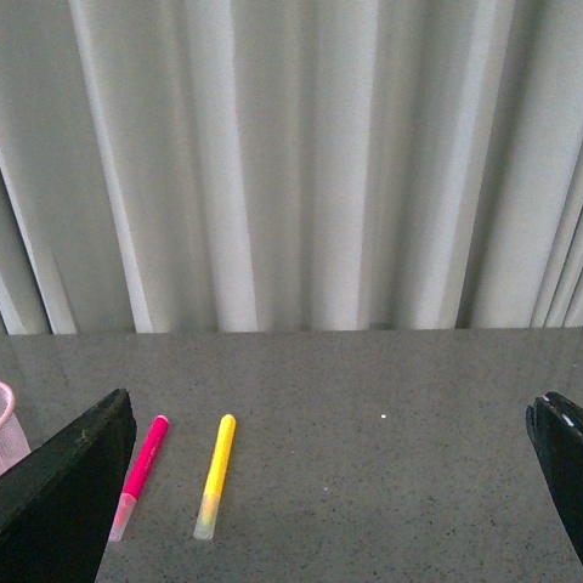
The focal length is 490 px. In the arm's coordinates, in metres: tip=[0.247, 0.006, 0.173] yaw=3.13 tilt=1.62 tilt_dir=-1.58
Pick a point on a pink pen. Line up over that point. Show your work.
Pink pen: at (147, 456)
Where the gripper would land: below the picture
Gap right in the picture ≈ -0.147 m
Gap up in the picture ≈ 0.257 m
Picture right, in the arm's axes = (cos(yaw), sin(yaw)) = (cos(3.13), sin(3.13)) = (-1.000, 0.012)
Picture up, in the arm's axes = (-sin(yaw), cos(yaw)) = (-0.012, -1.000)
Move = gap right × picture right + gap up × picture up = -0.147 × (-1.000, 0.012) + 0.257 × (-0.012, -1.000) = (0.144, -0.259) m
Target = tip + move = (0.247, 0.006) + (0.144, -0.259) = (0.391, -0.253) m
Length of the move = √(0.144² + (-0.259)²) = 0.296 m
Lined up before the move (within 0.02 m)? 0.296 ≥ 0.02, so no
